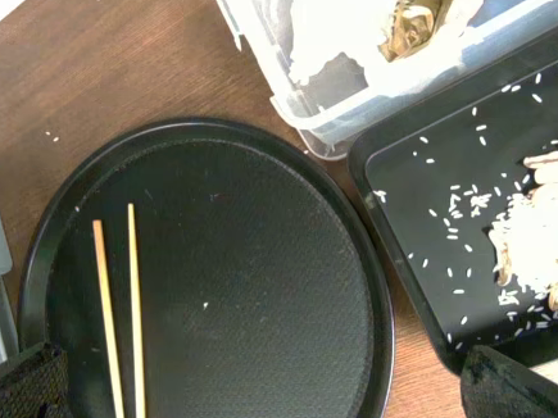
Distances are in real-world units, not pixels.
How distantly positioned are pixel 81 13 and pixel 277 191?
11.94 inches

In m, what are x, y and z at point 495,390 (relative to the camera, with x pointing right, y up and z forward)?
(0.043, -0.036, 0.083)

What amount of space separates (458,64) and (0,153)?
47.4cm

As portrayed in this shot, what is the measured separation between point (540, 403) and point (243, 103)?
0.34 meters

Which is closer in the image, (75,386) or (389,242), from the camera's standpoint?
(389,242)

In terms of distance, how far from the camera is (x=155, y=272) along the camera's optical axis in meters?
0.39

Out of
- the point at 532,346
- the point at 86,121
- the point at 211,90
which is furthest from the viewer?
the point at 86,121

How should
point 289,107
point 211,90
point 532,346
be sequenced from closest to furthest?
1. point 289,107
2. point 532,346
3. point 211,90

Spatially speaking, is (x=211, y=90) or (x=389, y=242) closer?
(x=389, y=242)

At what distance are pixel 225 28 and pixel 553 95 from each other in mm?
276

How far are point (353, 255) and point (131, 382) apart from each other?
24.0 centimetres

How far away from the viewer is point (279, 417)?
0.34 meters

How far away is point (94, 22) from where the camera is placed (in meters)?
0.44

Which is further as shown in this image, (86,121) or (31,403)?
(86,121)

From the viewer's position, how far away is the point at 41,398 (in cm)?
8.2

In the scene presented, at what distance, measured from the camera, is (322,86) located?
0.35 m

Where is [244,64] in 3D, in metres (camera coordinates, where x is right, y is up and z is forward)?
(-0.032, 0.132, 0.380)

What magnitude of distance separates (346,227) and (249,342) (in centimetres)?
12.9

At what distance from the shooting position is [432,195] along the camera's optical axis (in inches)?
12.70

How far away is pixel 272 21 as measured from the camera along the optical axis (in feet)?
1.20

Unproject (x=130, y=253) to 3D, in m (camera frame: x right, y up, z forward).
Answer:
(-0.143, -0.042, 0.393)

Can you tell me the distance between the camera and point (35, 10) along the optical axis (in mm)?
462

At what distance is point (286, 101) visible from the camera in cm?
25.2
